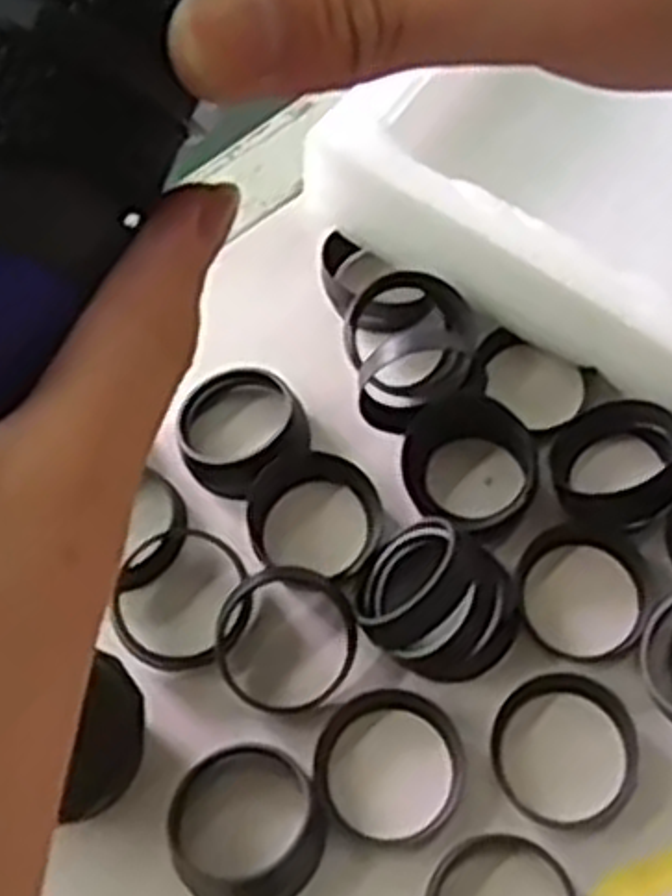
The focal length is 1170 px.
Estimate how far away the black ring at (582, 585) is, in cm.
37.8
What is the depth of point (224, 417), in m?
0.40
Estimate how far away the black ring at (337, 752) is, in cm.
34.8
